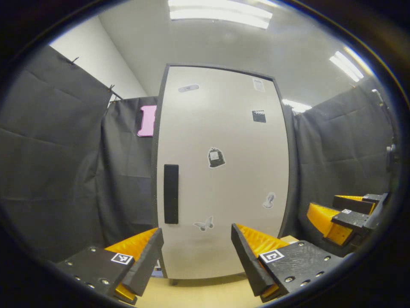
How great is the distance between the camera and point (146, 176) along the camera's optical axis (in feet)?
2.986

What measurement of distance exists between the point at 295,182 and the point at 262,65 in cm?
194.4

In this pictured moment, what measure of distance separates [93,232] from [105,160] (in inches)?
26.36

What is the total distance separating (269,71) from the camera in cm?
165.4

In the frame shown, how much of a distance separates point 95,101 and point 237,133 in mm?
1192

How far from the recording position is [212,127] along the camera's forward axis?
12.84 inches

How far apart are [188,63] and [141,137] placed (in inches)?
31.39

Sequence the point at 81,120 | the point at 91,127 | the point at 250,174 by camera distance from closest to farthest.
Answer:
the point at 250,174 → the point at 81,120 → the point at 91,127

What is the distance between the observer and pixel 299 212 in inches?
33.41

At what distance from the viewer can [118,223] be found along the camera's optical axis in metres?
0.755

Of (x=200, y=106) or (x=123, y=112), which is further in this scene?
(x=123, y=112)

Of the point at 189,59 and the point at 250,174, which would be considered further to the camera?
the point at 189,59

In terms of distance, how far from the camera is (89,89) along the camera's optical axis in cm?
67.8

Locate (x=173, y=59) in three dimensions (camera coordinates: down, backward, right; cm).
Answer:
(-173.4, -165.1, -45.8)

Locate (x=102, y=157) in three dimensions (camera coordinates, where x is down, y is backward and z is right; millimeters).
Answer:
(27, -857, -807)

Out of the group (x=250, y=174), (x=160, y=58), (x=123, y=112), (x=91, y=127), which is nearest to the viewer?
(x=250, y=174)

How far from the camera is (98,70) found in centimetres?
95.4

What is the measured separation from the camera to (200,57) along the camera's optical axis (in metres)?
1.619

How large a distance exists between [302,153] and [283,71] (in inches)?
64.58

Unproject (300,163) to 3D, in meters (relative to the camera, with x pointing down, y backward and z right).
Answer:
(0.087, -0.992, 0.855)

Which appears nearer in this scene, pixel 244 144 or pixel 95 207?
pixel 244 144

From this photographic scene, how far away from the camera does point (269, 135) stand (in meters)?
0.350

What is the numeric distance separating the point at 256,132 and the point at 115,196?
1.013 meters
